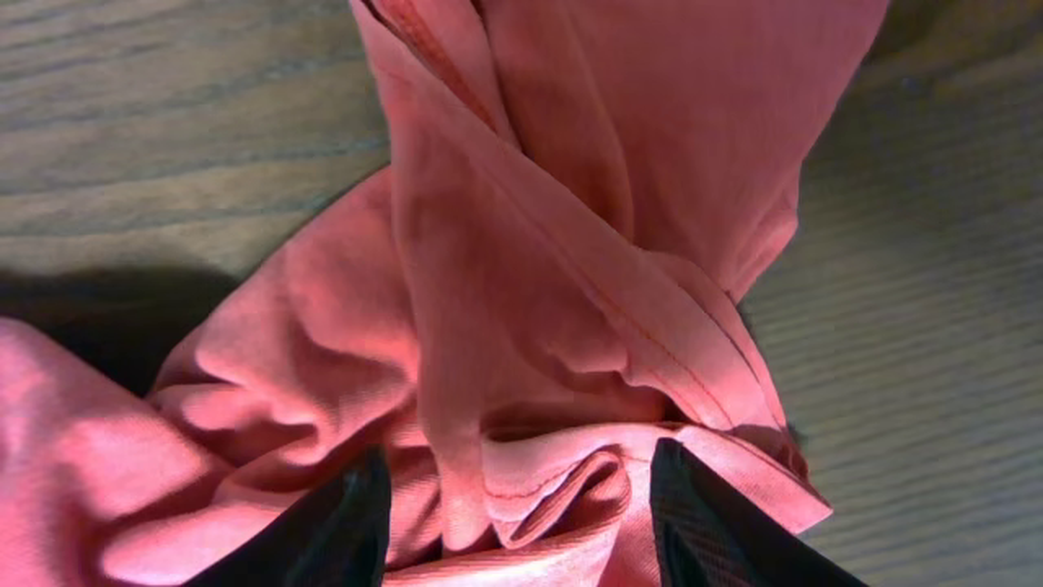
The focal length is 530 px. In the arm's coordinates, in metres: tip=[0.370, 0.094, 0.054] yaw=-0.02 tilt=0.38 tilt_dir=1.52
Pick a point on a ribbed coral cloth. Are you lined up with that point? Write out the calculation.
Ribbed coral cloth: at (486, 325)
Where the gripper would land: (515, 447)
Offset right in the picture: about -0.007 m
Offset up in the picture: about 0.026 m
Picture right, in the arm's axes = (cos(yaw), sin(yaw)) = (cos(-0.02), sin(-0.02)) = (1.000, -0.020)
Picture up, in the arm's axes = (-sin(yaw), cos(yaw)) = (0.020, 1.000)
Move = offset right * picture right + offset up * picture up = -0.007 * (1.000, -0.020) + 0.026 * (0.020, 1.000) = (-0.006, 0.026) m
New position = tip + move = (0.370, 0.094) + (-0.006, 0.026) = (0.364, 0.120) m
Distance to move = sqrt((-0.006)^2 + 0.026^2) = 0.027 m
Lined up (within 0.02 m)? 0.027 >= 0.02, so no
